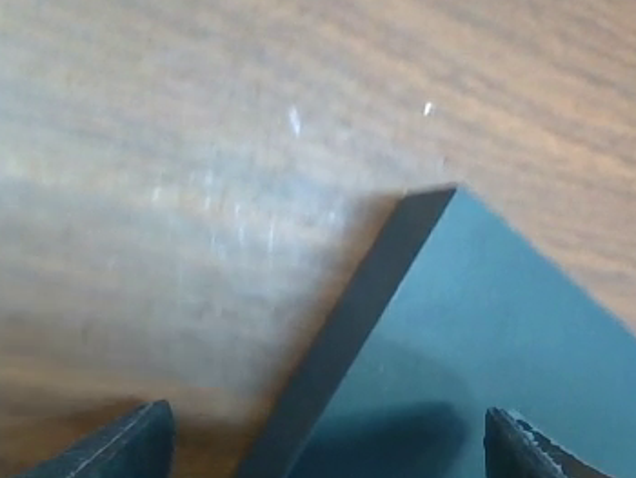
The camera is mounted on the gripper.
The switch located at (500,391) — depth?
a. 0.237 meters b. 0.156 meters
b

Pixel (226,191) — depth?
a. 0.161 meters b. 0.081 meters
a

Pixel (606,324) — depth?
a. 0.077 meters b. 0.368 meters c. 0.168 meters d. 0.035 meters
c

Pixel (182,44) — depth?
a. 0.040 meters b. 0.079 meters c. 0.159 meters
c

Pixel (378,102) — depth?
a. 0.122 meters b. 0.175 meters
b

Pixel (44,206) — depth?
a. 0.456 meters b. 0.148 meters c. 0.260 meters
b

